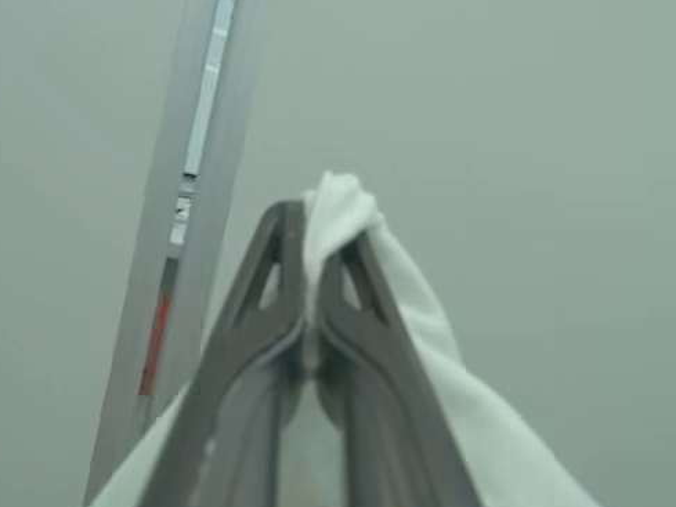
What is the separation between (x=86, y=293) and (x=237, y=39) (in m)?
0.277

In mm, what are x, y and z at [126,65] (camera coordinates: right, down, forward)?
(-192, -171, 587)

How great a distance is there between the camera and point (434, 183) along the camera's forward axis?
77.3 centimetres

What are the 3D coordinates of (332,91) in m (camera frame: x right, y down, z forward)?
(-0.006, -0.169, 0.690)

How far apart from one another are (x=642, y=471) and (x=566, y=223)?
0.317m

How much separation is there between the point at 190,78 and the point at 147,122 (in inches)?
2.29

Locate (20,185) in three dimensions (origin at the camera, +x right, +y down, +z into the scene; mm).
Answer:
(-273, -58, 558)

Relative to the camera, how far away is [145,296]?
62.7cm

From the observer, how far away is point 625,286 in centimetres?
90.0

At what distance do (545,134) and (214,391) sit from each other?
32.61 inches

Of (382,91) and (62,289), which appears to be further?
(382,91)

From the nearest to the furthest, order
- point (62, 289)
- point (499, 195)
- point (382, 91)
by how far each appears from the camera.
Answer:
1. point (62, 289)
2. point (382, 91)
3. point (499, 195)

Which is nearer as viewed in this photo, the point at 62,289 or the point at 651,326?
the point at 62,289

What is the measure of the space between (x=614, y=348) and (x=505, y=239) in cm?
20.4

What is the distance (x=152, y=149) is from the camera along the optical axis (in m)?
0.610

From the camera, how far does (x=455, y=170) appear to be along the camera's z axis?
78.4cm

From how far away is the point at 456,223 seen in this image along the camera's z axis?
797 mm

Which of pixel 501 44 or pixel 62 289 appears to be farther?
pixel 501 44

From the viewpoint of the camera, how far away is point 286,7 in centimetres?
64.8

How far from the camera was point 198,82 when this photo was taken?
0.618 m

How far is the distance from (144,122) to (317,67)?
187 millimetres

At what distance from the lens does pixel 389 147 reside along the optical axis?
0.736m

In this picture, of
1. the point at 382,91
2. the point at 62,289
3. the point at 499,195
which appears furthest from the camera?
the point at 499,195
